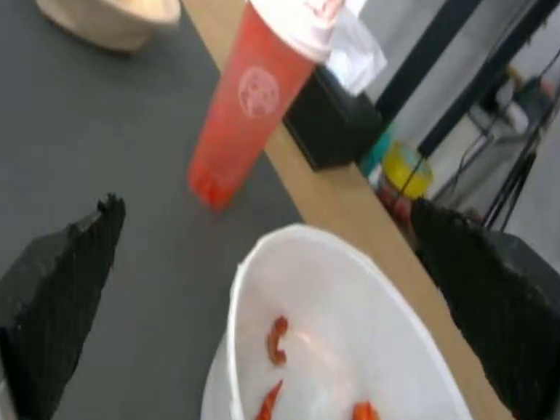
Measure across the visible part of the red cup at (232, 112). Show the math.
Physical span: about 16.8 cm
Endpoints: (189, 183), (279, 37)
Span in pixels = sqrt((279 - 189)^2 + (183 - 37)^2) = 172 px
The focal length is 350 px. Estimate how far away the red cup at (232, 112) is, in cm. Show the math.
Distance from the camera = focal length * physical span / span in pixels = 350 * 16.8 / 172 = 34.2 cm
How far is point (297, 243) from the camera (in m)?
0.319
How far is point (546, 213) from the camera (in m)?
2.009
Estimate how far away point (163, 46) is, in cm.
56.0
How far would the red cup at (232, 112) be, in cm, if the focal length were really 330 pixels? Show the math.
Distance from the camera = focal length * physical span / span in pixels = 330 * 16.8 / 172 = 32.2 cm
